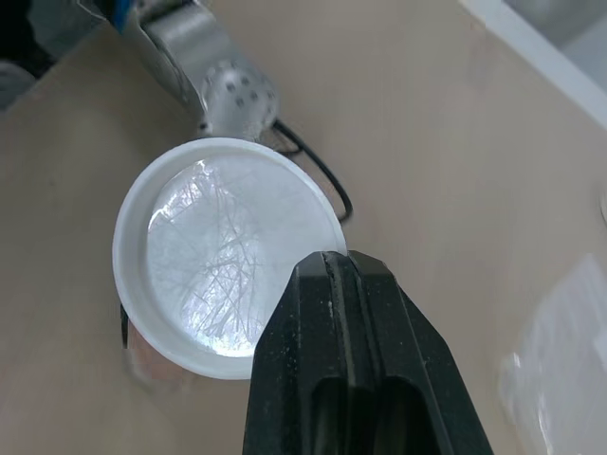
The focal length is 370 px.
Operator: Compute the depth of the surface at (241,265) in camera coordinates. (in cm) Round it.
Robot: 11 centimetres.
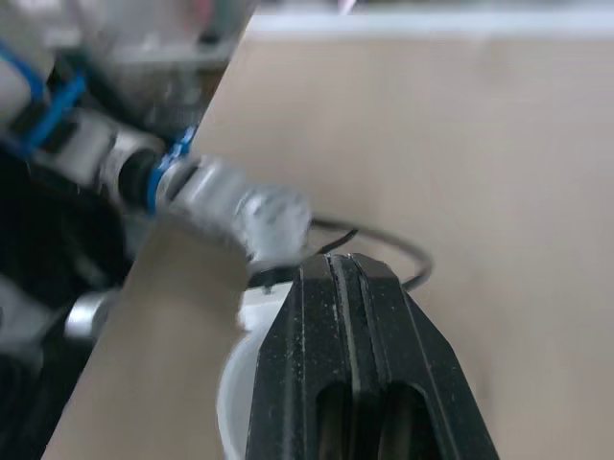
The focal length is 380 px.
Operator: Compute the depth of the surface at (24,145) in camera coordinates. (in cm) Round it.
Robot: 28 centimetres.
